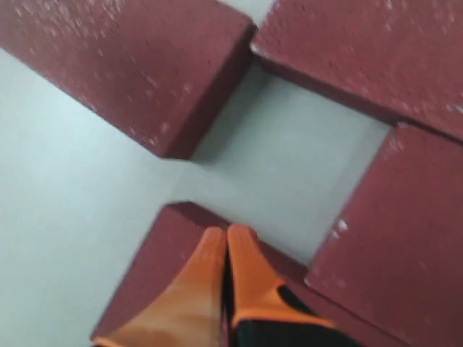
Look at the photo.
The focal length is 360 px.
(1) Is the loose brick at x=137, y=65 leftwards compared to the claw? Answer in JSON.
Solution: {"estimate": true}
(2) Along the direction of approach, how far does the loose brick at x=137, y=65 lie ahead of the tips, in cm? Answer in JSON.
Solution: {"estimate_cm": 15}
